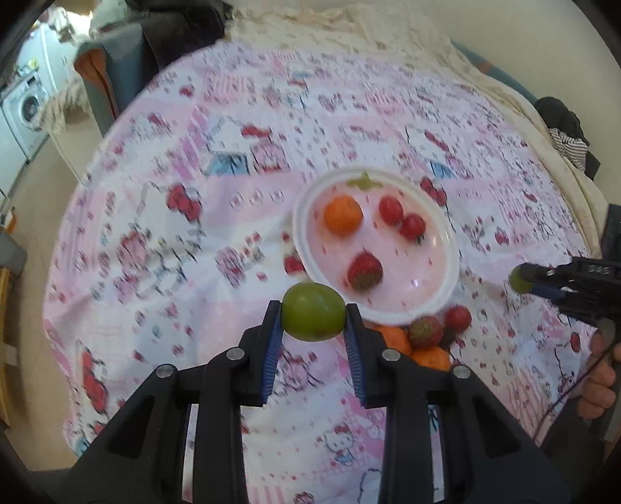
The additional distance from the camera to the oranges at pixel (x=431, y=358), beyond the larger green fruit at pixel (x=313, y=310), is 64 mm.
The additional distance from the camera to the spot at (x=305, y=166), beyond the spot at (x=318, y=336), is 171 mm.
The additional distance from the camera to the spot at (x=502, y=223), beyond the plate at pixel (x=452, y=248), is 44 mm.
The image puts the spot at (x=287, y=281) at a depth of 215 mm.
